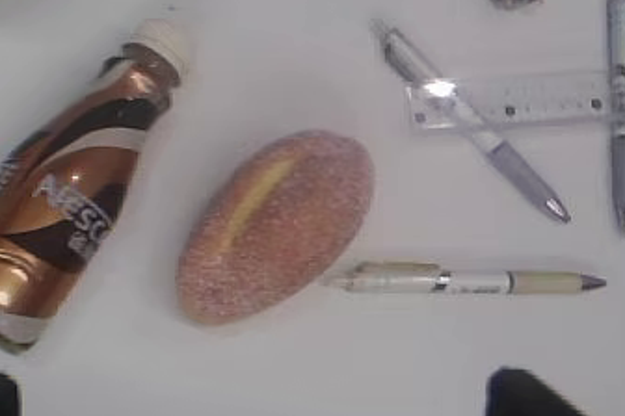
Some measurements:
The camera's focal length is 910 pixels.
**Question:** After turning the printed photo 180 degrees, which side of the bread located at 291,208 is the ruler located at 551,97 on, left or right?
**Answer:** Left.

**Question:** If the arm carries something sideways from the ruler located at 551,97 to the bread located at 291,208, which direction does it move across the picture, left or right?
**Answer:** Left.

